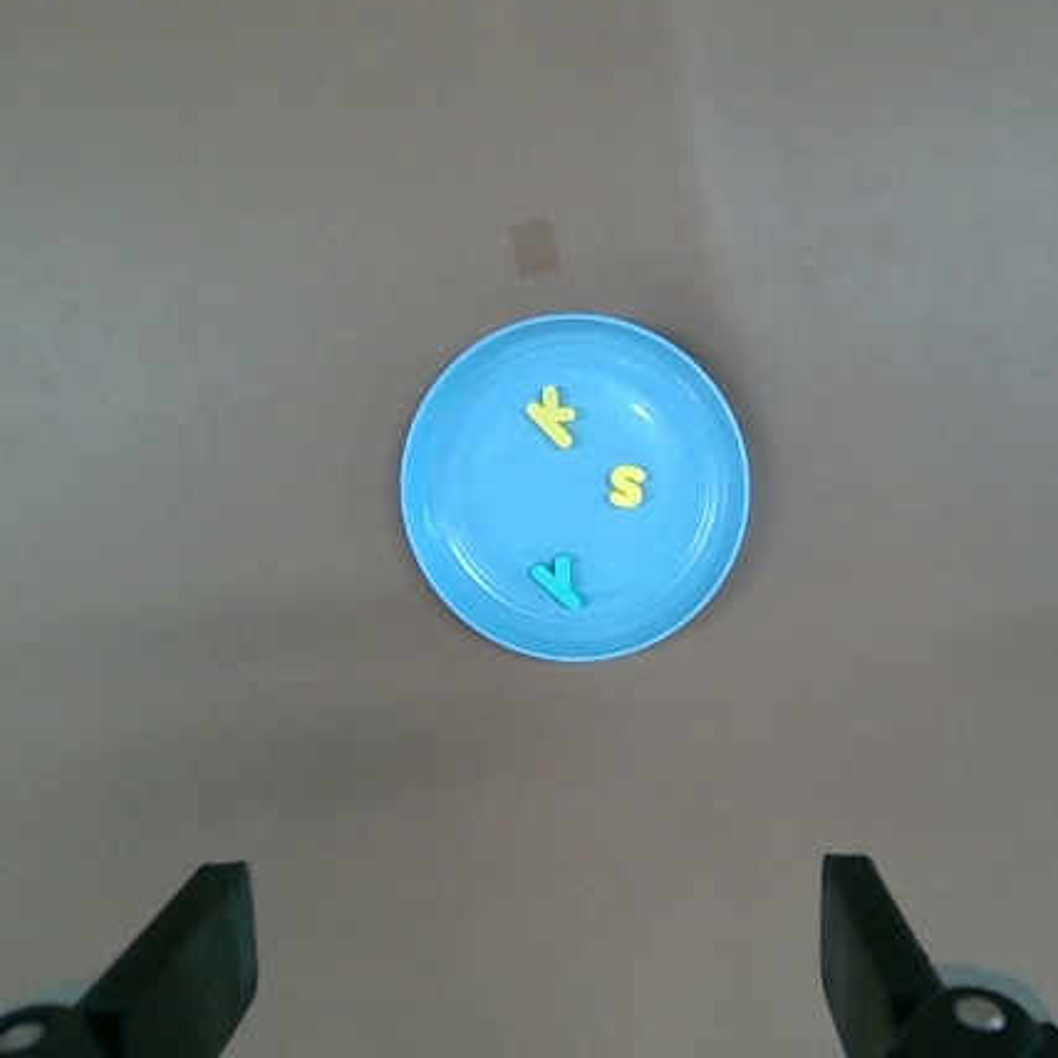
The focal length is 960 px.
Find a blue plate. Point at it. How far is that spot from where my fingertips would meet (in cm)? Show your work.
Where the fingertips would meet: at (542, 876), depth ≈ 16.4 cm
Blue plate: at (581, 533), depth ≈ 56.4 cm
Forward = object depth - fingertip depth = 56.4 - 16.4 = 40.0 cm
Right of the fingertips ≈ -0.2 cm
Down from the fingertips ≈ -5.0 cm
Straight-line distance = √(forward² + right² + down²) = √(40.0² + (-0.2)² + (-5.0)²) = 40.3 cm
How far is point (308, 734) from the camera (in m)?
0.588
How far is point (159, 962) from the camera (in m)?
0.119
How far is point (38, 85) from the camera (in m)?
0.547
